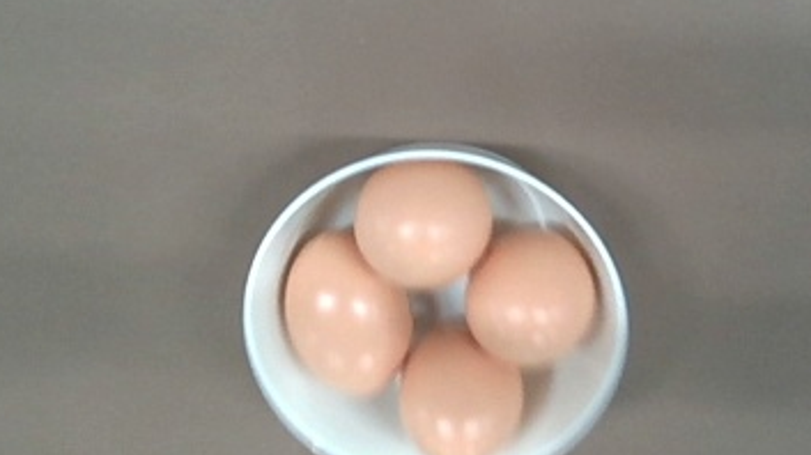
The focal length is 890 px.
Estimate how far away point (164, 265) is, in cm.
32.3
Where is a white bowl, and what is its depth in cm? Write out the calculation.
Location: (357, 433)
Opposite edges: (249, 277), (626, 350)
Span in pixels = √((626 - 249)² + (350 - 277)²) = 384 px
Actual span ≈ 12.0 cm
Distance = focal length × actual span / span in pixels = 890 × 12.0 / 384 = 27.8 cm
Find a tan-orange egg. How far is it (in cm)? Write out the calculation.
Location: (423, 219)
Opposite edges: (354, 225), (490, 225)
Span in pixels = 490 - 354 = 136 px
Actual span ≈ 4.0 cm
Distance = focal length × actual span / span in pixels = 890 × 4.0 / 136 = 26.2 cm
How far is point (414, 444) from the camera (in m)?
0.29
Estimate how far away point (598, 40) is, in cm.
28.5
